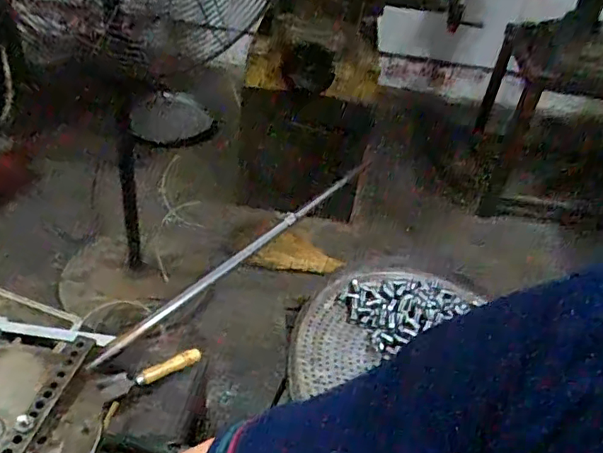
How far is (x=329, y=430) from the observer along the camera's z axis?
0.269 metres

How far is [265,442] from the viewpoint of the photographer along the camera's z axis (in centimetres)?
26.8

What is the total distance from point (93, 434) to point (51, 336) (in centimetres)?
23.6

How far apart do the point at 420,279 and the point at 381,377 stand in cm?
70.9

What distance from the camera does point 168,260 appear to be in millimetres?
1904

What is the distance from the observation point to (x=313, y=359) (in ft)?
2.729

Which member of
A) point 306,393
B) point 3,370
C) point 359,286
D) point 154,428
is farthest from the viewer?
point 359,286

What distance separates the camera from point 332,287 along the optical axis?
3.014 feet

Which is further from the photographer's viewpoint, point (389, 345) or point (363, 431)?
point (389, 345)

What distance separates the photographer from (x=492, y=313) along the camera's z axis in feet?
0.835

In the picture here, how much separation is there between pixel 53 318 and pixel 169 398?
176mm

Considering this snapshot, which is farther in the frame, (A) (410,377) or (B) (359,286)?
(B) (359,286)

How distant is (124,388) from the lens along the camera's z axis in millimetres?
683

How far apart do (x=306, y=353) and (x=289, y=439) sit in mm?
573

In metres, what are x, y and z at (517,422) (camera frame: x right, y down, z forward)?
(0.098, 0.089, 0.257)

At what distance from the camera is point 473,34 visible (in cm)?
51.0

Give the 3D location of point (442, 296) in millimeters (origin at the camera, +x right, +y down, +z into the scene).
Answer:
(234, 115, 933)

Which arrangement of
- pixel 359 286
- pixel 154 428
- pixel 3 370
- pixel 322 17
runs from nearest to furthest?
pixel 322 17
pixel 3 370
pixel 154 428
pixel 359 286

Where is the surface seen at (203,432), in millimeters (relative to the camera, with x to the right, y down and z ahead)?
(-123, 258, 706)

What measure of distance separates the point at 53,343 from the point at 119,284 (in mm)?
1257

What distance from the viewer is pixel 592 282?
0.800 feet

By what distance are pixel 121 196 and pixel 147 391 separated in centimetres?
109.9

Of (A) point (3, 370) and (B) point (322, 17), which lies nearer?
(B) point (322, 17)
